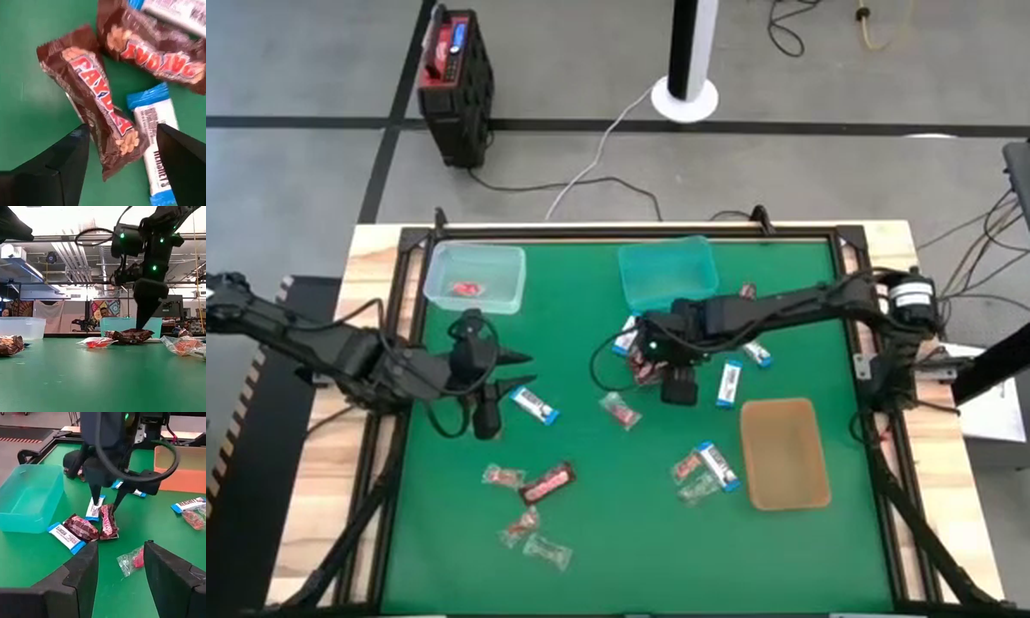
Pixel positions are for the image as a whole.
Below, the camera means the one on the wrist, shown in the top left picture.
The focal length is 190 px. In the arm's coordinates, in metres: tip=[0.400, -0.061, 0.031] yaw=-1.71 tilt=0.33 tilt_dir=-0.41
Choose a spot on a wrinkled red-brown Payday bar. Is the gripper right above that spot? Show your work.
Wrinkled red-brown Payday bar: at (94, 100)
Where the gripper would land: (126, 132)
Gap right in the picture: about -0.021 m
Gap up in the picture: about 0.019 m
Picture right, in the arm's axes = (cos(yaw), sin(yaw)) = (cos(-1.71), sin(-1.71)) = (-0.139, -0.990)
Picture up, in the arm's axes = (-sin(yaw), cos(yaw)) = (0.990, -0.139)
Move = gap right * picture right + gap up * picture up = -0.021 * (-0.139, -0.990) + 0.019 * (0.990, -0.139) = (0.022, 0.018) m
New position = tip + move = (0.400, -0.061) + (0.022, 0.018) = (0.422, -0.043) m
Length of the move = sqrt(0.022^2 + 0.018^2) = 0.028 m
Lined up (within 0.02 m)? 0.028 >= 0.02, so no
